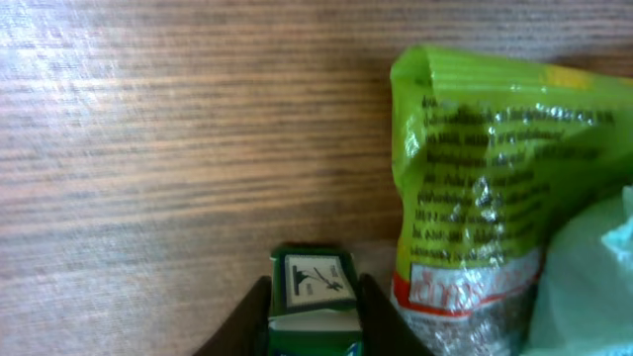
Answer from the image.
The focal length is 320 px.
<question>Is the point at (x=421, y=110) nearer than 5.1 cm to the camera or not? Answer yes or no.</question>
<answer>no</answer>
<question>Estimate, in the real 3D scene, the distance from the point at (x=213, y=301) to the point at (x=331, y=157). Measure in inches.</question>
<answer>2.4 in</answer>
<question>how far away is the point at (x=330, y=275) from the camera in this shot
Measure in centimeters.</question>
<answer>8.9 cm</answer>
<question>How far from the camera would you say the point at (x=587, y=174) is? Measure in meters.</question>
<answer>0.082 m</answer>
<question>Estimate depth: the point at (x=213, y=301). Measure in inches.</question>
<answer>4.2 in</answer>
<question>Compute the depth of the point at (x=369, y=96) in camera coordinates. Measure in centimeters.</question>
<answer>9.2 cm</answer>
